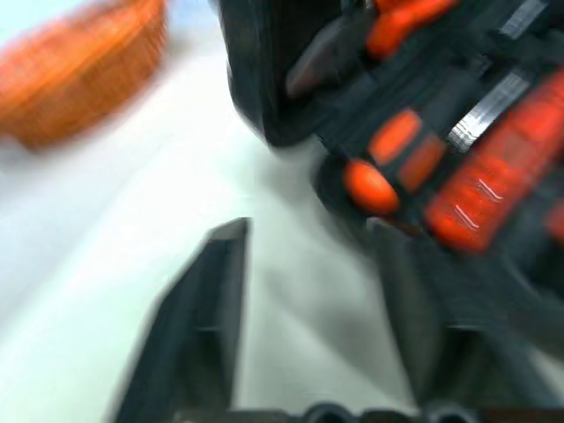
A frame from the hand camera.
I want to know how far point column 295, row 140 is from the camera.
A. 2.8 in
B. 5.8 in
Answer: B
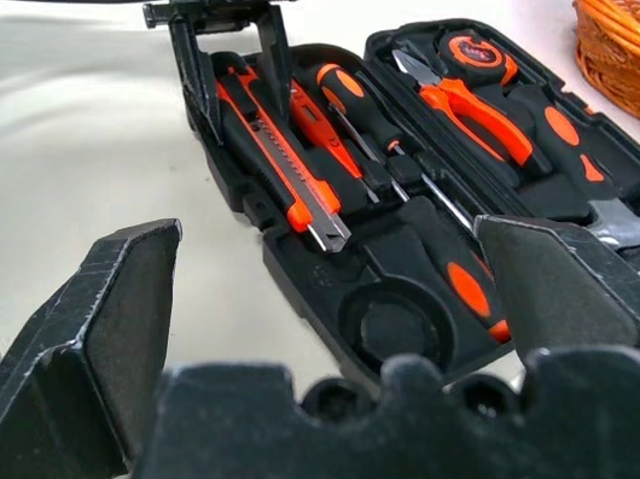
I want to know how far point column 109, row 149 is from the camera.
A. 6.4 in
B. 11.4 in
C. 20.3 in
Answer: B
